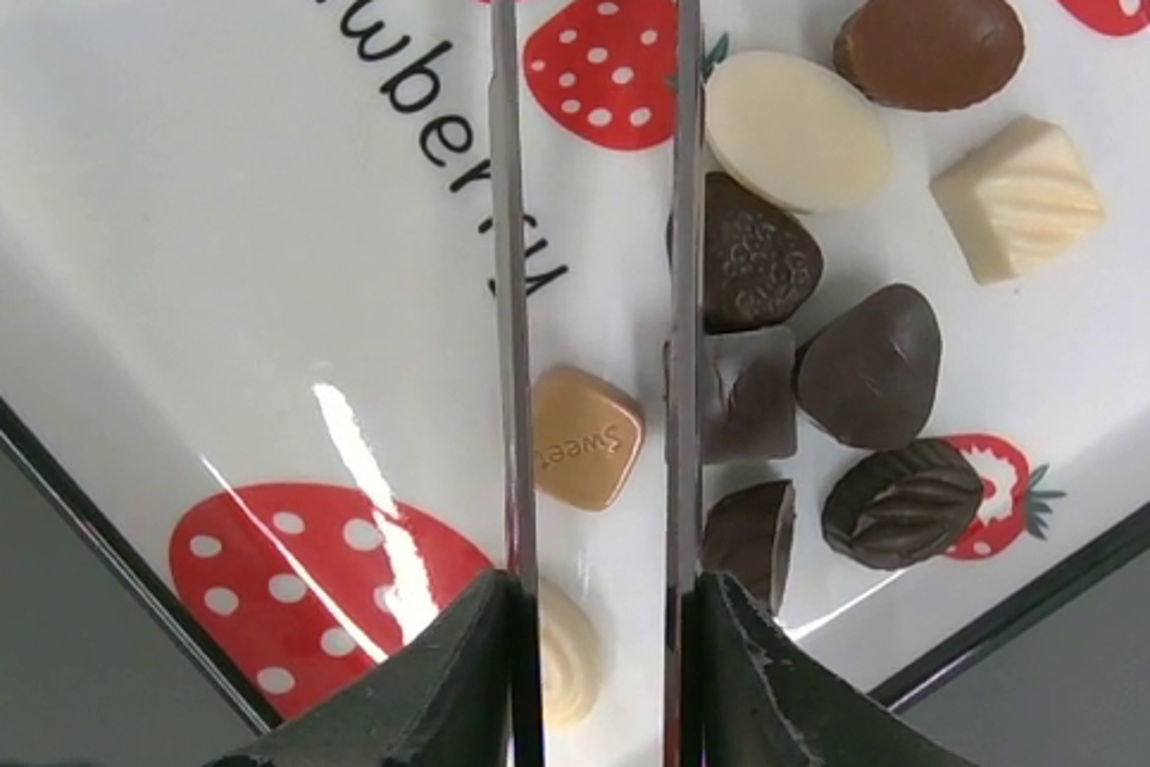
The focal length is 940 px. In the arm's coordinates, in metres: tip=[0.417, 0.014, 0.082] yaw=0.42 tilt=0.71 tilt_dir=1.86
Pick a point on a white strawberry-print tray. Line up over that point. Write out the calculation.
White strawberry-print tray: at (179, 120)
Where the gripper would land: (581, 511)
Gap right in the image ≈ -0.079 m
Gap up in the image ≈ 0.079 m
Image right, in the arm's axes = (cos(yaw), sin(yaw)) = (cos(0.42), sin(0.42)) = (0.913, 0.408)
Image up, in the arm's axes = (-sin(yaw), cos(yaw)) = (-0.408, 0.913)
Move = gap right · image right + gap up · image up = -0.079 · (0.913, 0.408) + 0.079 · (-0.408, 0.913) = (-0.104, 0.040) m
New position = tip + move = (0.417, 0.014) + (-0.104, 0.040) = (0.313, 0.054) m
Length of the move = √((-0.104)² + 0.040²) = 0.111 m
Lined up before the move (within 0.02 m)? 0.111 ≥ 0.02, so no
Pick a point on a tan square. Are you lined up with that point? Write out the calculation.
Tan square: at (591, 425)
Where the gripper would land: (581, 511)
Gap right in the image ≈ 0.002 m
Gap up in the image ≈ 0.019 m
Image right, in the arm's axes = (cos(yaw), sin(yaw)) = (cos(0.42), sin(0.42)) = (0.913, 0.408)
Image up, in the arm's axes = (-sin(yaw), cos(yaw)) = (-0.408, 0.913)
Move = gap right · image right + gap up · image up = 0.002 · (0.913, 0.408) + 0.019 · (-0.408, 0.913) = (-0.006, 0.018) m
New position = tip + move = (0.417, 0.014) + (-0.006, 0.018) = (0.411, 0.032) m
Length of the move = √((-0.006)² + 0.018²) = 0.019 m
Lined up (within 0.02 m)? 0.019 < 0.02, so yes
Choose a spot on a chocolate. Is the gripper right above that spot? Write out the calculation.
Chocolate: at (934, 44)
Where the gripper would land: (581, 511)
Gap right in the image ≈ 0.067 m
Gap up in the image ≈ 0.095 m
Image right, in the arm's axes = (cos(yaw), sin(yaw)) = (cos(0.42), sin(0.42)) = (0.913, 0.408)
Image up, in the arm's axes = (-sin(yaw), cos(yaw)) = (-0.408, 0.913)
Move = gap right · image right + gap up · image up = 0.067 · (0.913, 0.408) + 0.095 · (-0.408, 0.913) = (0.022, 0.114) m
New position = tip + move = (0.417, 0.014) + (0.022, 0.114) = (0.439, 0.128) m
Length of the move = √(0.022² + 0.114²) = 0.116 m
Lined up (within 0.02 m)? 0.116 ≥ 0.02, so no
